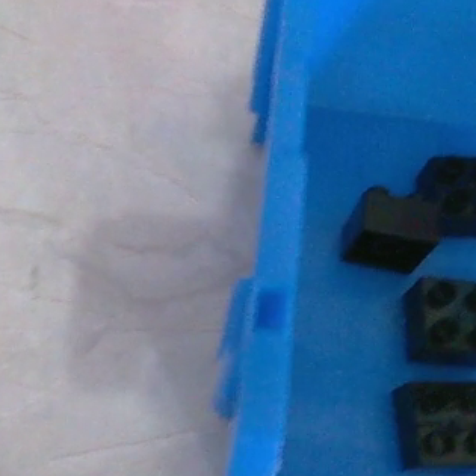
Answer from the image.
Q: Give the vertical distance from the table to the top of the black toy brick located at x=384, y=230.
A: 3.2 centimetres
